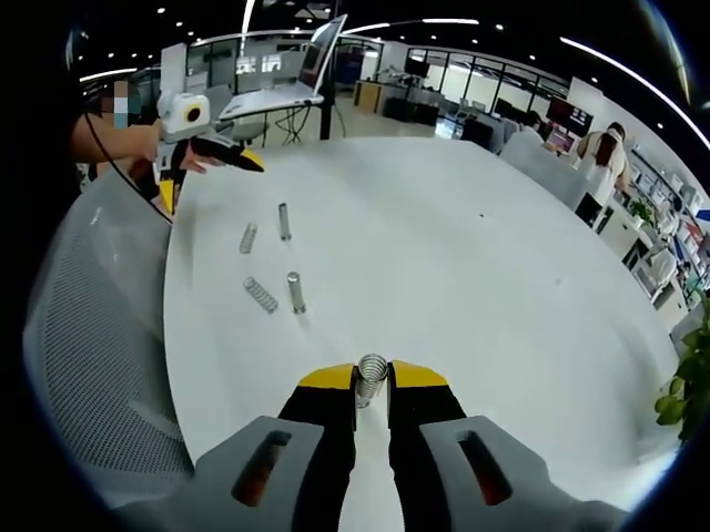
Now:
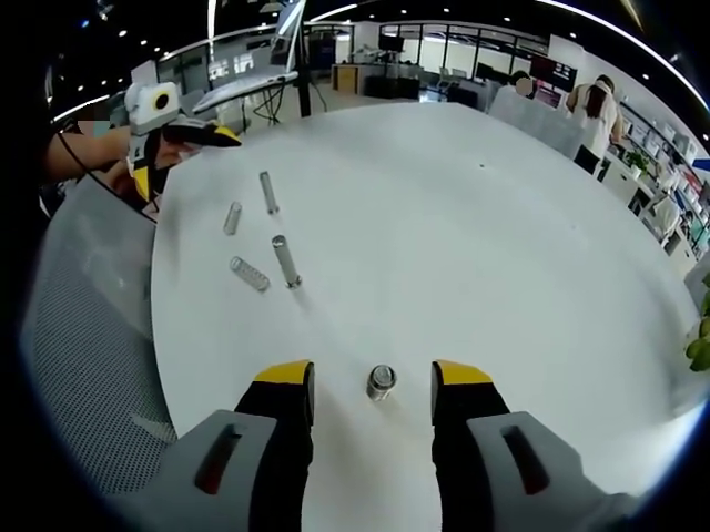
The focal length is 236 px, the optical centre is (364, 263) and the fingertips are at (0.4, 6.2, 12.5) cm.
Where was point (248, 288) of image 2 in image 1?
[257, 308]
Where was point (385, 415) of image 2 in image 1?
[368, 426]
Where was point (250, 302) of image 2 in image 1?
[258, 322]
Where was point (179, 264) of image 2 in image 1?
[192, 269]
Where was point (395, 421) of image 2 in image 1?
[373, 432]
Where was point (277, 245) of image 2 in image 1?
[292, 280]
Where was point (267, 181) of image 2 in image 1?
[285, 212]
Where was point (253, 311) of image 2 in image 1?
[261, 329]
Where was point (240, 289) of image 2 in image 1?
[250, 308]
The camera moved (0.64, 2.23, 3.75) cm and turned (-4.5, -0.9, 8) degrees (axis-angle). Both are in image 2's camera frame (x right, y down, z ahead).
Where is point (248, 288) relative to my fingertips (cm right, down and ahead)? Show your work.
Match in image 1: (257, 308)
Lens distortion: too large to triangulate
Estimated depth ≈ 21.2 cm
Right of the camera ≈ -11.5 cm
Down from the camera ≈ 2.6 cm
From the fingertips = (right, down, depth) − fingertips = (-11.5, 2.6, 21.2) − (0.4, 6.2, 12.5) = (-11.9, -3.6, 8.7) cm
Would closing now pinch that exact spot? no
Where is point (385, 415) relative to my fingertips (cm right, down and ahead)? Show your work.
Match in image 1: (368, 426)
Lens distortion: too large to triangulate
Estimated depth ≈ 14.4 cm
Right of the camera ≈ 1.5 cm
Down from the camera ≈ 11.0 cm
From the fingertips = (right, down, depth) − fingertips = (1.5, 11.0, 14.4) − (0.4, 6.2, 12.5) = (1.1, 4.8, 1.9) cm
Would closing now pinch that exact spot? no
